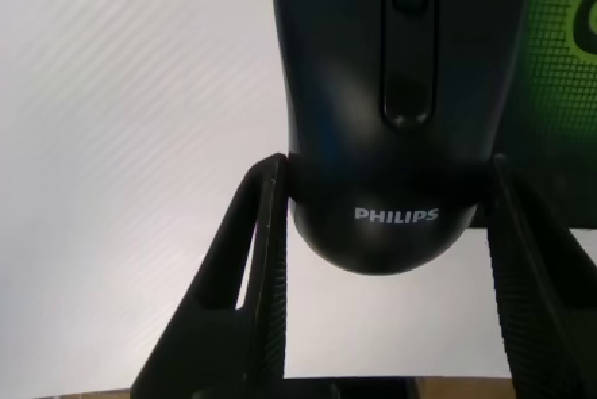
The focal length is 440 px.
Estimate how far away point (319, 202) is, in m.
0.110
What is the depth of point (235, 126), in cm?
20.7
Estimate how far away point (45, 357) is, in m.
0.249
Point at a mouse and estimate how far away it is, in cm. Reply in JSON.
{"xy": [400, 15], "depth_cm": 8.8}
